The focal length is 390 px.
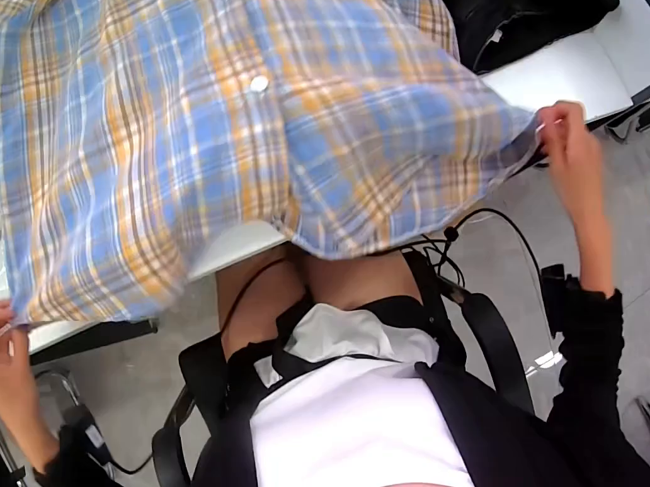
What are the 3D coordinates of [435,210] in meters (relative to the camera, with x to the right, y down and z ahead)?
(0.112, -0.034, 0.379)

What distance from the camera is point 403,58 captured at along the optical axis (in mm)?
325

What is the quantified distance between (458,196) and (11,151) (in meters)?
0.45

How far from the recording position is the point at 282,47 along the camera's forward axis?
30.0 cm

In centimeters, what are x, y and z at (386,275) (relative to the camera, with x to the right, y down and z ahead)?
(9.1, 4.6, 56.3)

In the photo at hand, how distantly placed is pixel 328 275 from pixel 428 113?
32.6 cm

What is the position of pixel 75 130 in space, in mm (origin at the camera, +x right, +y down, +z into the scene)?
(-225, -114, 296)

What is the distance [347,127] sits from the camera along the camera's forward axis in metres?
0.30

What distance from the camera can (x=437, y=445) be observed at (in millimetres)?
192

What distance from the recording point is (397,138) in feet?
1.03

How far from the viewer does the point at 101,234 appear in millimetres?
272

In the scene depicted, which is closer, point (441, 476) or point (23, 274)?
point (441, 476)

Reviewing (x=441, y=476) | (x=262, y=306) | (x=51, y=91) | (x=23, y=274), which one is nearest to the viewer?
(x=441, y=476)

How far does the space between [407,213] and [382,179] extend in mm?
44

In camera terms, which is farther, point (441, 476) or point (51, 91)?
point (51, 91)

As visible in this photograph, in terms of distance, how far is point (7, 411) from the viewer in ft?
0.74

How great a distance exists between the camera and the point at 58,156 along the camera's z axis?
0.973 ft

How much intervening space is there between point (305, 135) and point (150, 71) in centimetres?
15.4

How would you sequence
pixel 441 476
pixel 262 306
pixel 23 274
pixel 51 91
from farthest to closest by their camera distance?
pixel 262 306 > pixel 51 91 > pixel 23 274 > pixel 441 476

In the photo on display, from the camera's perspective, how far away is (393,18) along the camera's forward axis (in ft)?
1.08

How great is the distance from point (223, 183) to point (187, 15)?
0.18 m

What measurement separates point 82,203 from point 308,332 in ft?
0.94

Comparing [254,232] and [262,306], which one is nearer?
[254,232]
